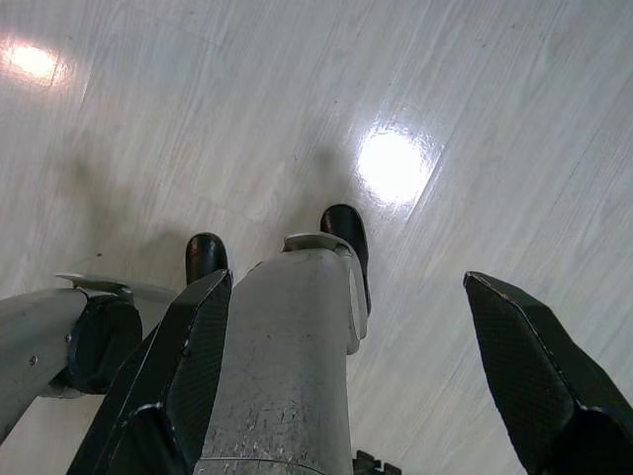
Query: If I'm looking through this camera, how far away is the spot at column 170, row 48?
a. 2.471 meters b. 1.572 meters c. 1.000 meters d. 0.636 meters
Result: d
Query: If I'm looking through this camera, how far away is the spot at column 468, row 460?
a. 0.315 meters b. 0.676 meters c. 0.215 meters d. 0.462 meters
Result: b
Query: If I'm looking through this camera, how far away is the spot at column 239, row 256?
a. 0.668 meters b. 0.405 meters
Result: a
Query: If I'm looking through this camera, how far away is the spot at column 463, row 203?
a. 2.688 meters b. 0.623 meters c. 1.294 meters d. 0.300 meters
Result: b
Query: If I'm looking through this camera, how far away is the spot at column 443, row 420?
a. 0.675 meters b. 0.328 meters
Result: a
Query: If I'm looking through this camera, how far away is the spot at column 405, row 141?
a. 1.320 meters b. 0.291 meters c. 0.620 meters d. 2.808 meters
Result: c
